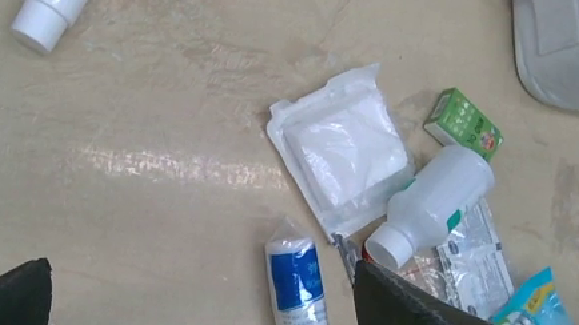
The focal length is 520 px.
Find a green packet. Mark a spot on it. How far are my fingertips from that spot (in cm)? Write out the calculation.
Where the fingertips would meet: at (201, 268), depth ≈ 14.8 cm
Green packet: at (456, 121), depth ≈ 39.1 cm
Forward = object depth − fingertip depth = 39.1 − 14.8 = 24.3 cm
Right of the fingertips ≈ 18.0 cm
Down from the fingertips ≈ -7.1 cm
Straight-line distance = √(forward² + right² + down²) = √(24.3² + 18.0² + (-7.1)²) = 31.1 cm
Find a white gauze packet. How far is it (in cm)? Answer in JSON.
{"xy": [335, 137], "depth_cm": 34.8}
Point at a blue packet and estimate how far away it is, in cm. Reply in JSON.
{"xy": [534, 315], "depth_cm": 40.3}
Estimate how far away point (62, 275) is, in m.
0.30
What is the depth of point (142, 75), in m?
0.33
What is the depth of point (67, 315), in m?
0.30
